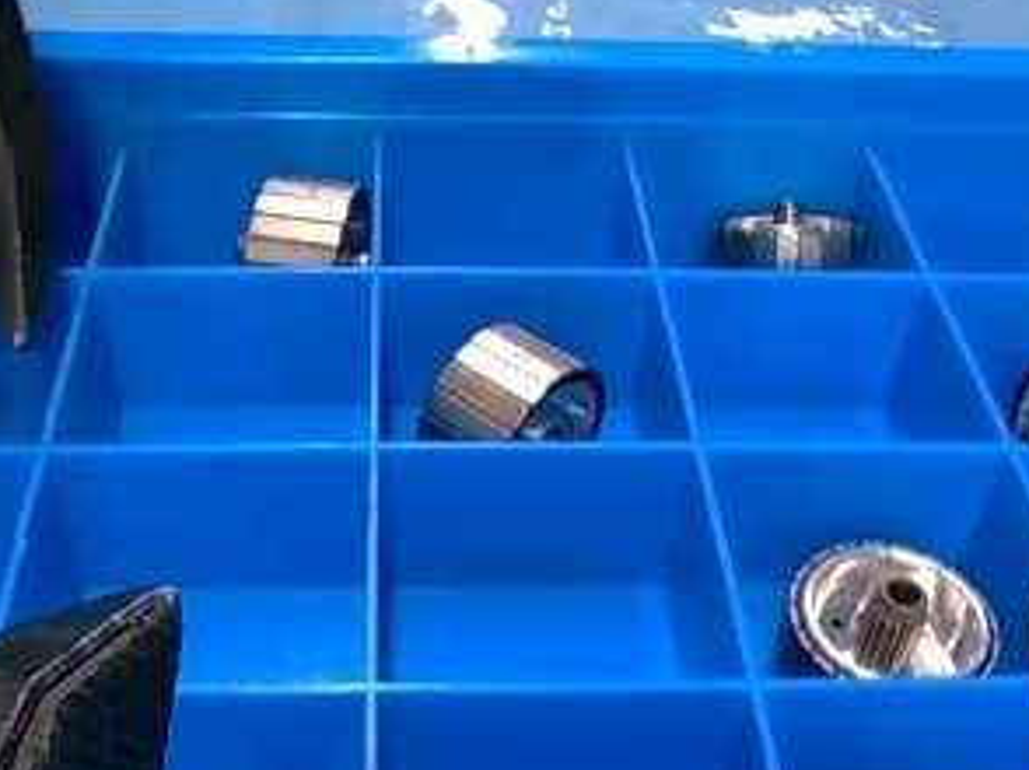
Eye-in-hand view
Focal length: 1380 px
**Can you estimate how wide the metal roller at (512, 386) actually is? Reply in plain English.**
Looks like 1.2 inches.

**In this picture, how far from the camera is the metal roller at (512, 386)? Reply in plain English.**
Around 9.5 inches.

